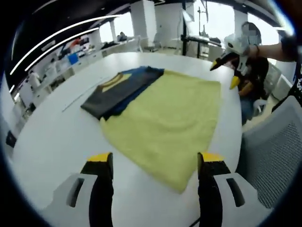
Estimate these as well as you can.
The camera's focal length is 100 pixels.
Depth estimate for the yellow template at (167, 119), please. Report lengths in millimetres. Roughly 219 millimetres from the viewpoint.
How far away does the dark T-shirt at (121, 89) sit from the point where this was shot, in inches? It's 12.7 inches away.
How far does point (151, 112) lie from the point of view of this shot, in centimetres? It's 23.8 centimetres away.
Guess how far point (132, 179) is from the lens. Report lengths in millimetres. Around 136 millimetres.
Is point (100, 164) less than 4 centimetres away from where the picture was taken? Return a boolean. False
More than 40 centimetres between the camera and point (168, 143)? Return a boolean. False
